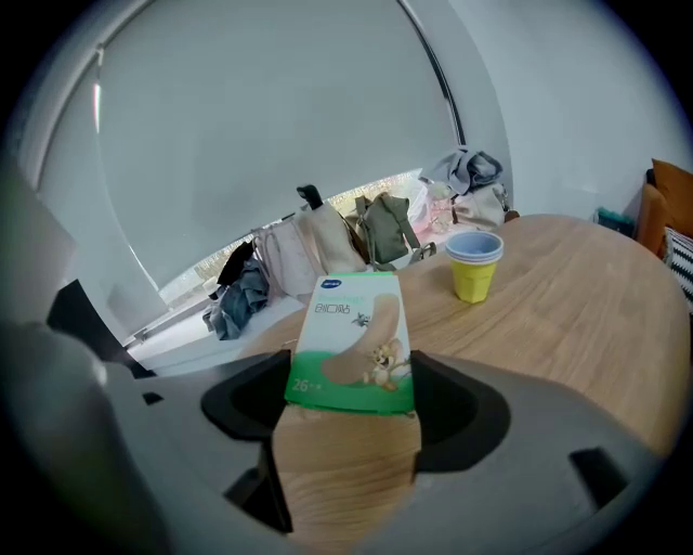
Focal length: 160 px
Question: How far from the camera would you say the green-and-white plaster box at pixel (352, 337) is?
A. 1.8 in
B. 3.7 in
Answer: B

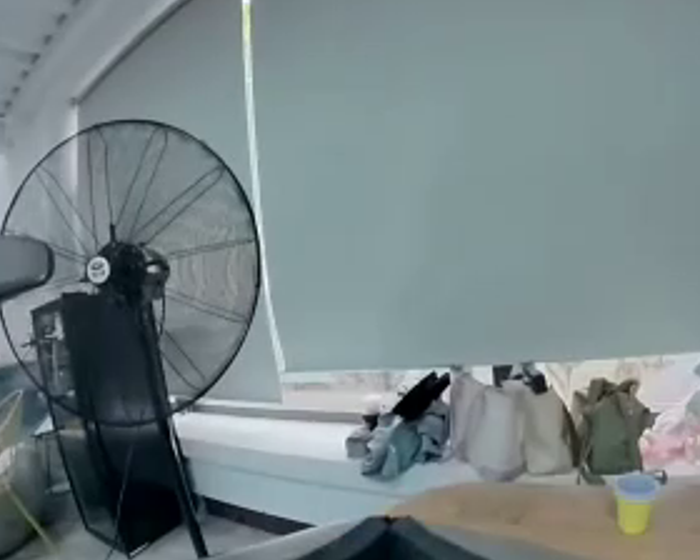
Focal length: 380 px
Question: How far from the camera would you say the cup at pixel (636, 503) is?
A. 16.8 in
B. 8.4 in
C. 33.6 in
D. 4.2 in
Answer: A

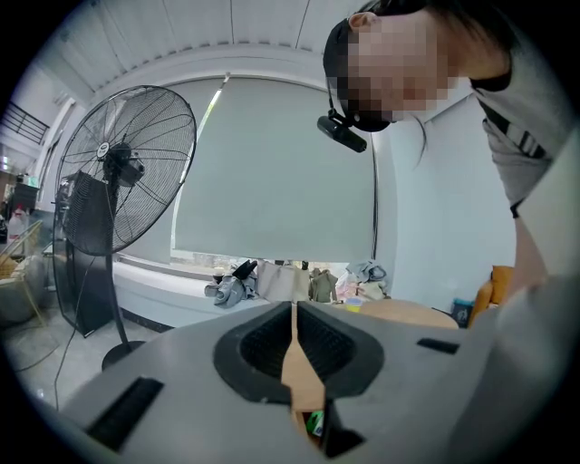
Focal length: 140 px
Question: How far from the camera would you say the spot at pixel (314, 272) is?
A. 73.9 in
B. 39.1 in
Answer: B

